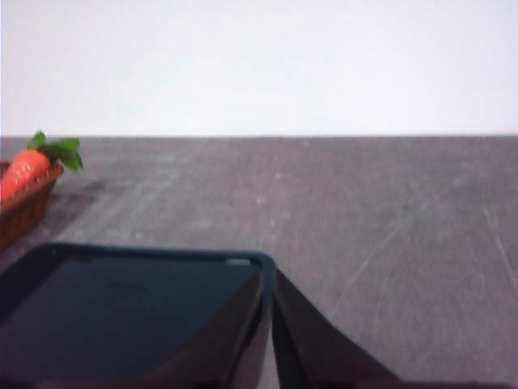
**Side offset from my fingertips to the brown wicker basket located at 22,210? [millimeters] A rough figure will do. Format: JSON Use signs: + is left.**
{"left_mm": 270}

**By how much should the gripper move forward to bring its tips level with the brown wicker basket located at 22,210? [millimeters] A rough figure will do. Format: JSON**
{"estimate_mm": 269}

